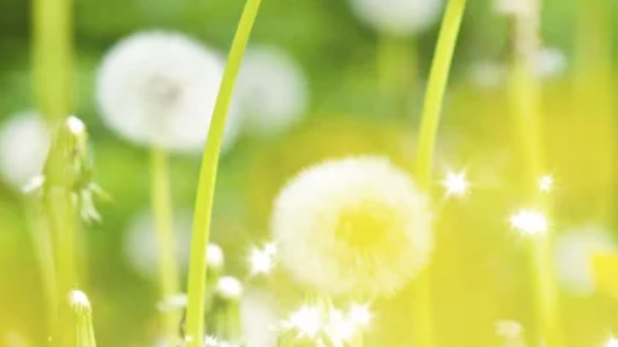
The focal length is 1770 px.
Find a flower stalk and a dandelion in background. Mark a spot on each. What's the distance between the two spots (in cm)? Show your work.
Flower stalk: pixel (199, 277), depth ≈ 47.2 cm
Dandelion in background: pixel (352, 227), depth ≈ 48.5 cm
Gap across the image ≈ 4.3 cm
Depth gap = 48.5 − 47.2 = 1.3 cm
Total distance = √(gap across the image² + depth gap²) = √(4.3² + 1.3²) = 4.5 cm
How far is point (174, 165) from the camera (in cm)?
52.0
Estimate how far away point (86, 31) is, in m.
0.52
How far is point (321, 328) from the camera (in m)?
0.50
